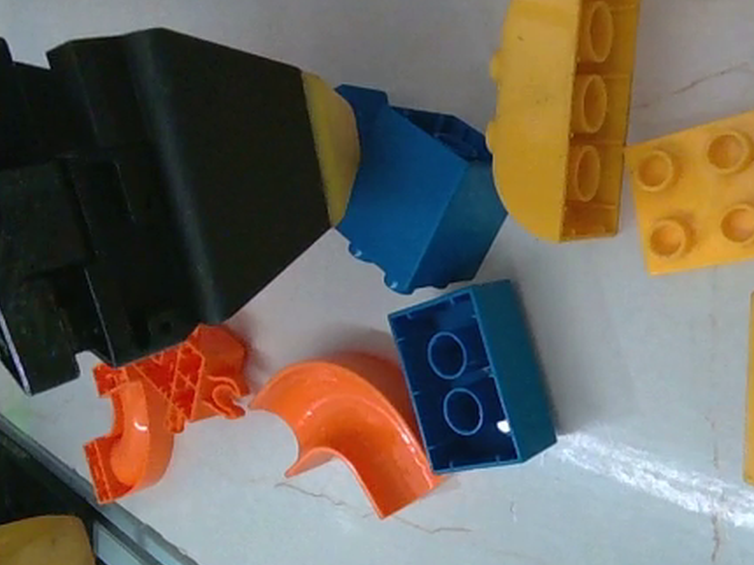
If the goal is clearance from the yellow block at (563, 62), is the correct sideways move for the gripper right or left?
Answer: Left
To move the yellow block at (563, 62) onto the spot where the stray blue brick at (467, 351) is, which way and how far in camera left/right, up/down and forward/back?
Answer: Left 18 mm, down 64 mm and forward 38 mm
